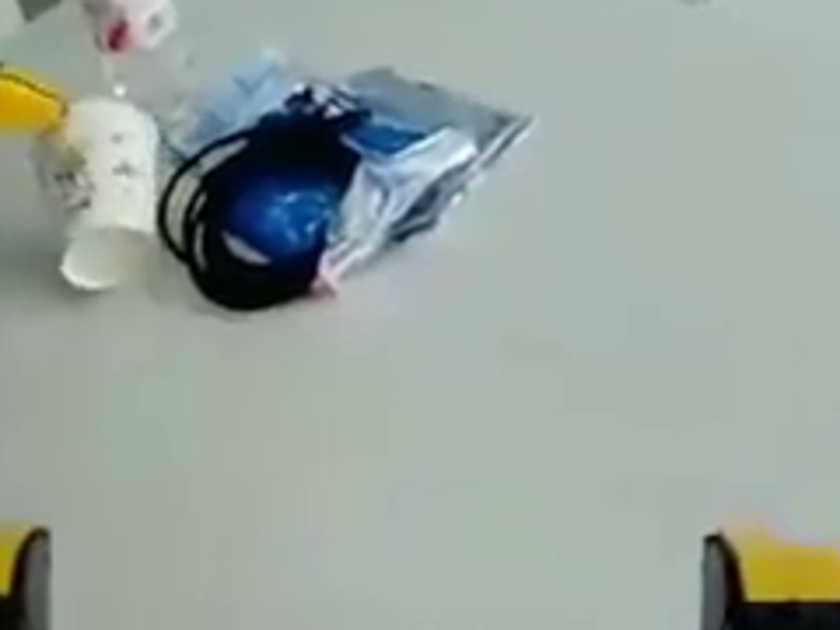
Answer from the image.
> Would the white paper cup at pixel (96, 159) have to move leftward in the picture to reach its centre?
no
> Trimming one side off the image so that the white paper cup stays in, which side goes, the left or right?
right
